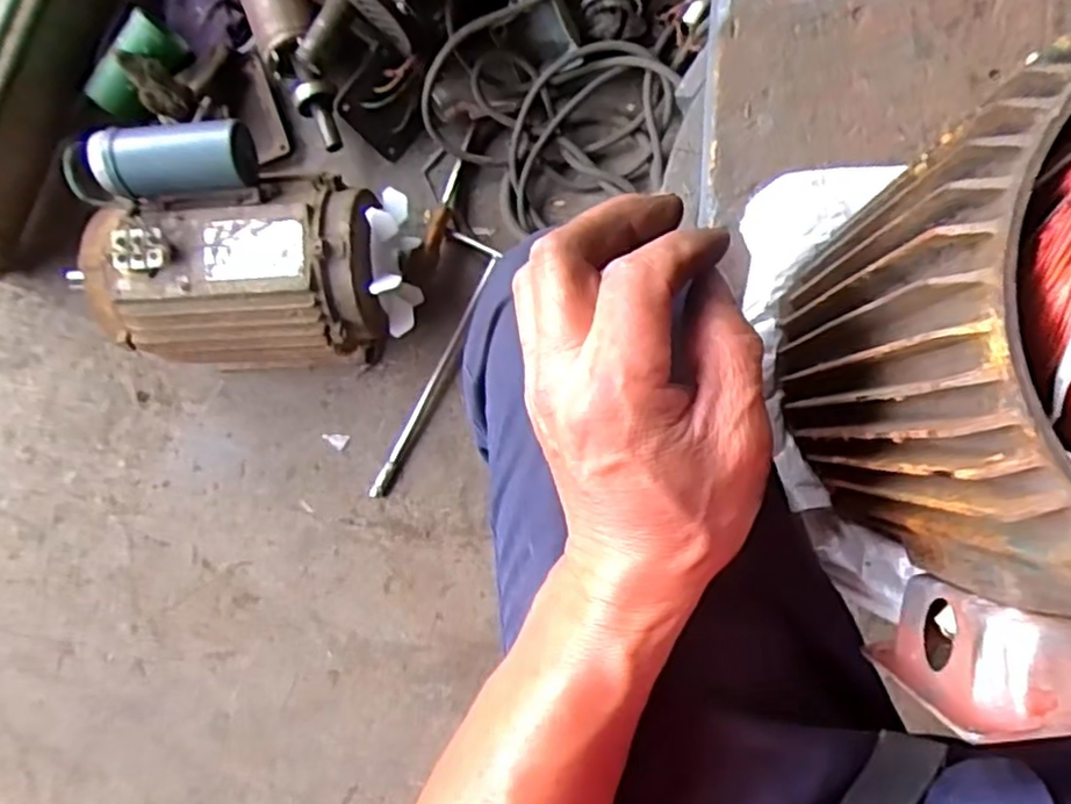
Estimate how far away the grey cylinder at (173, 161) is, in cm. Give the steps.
Edges: (62, 170), (256, 151)
Real span ≈ 15.7 cm
Span in pixels = √((256 − 62)² + (170 − 151)²) = 195 px
Focal length ≈ 720 px
Depth = focal length × real span ÷ span in pixels = 720 × 15.7 ÷ 195 = 58.0 cm
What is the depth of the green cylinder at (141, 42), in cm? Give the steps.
Edges: (165, 27), (105, 112)
Real span ≈ 10.4 cm
Span in pixels = √((165 − 105)² + (112 − 27)²) = 104 px
Depth = focal length × real span ÷ span in pixels = 720 × 10.4 ÷ 104 = 72.0 cm
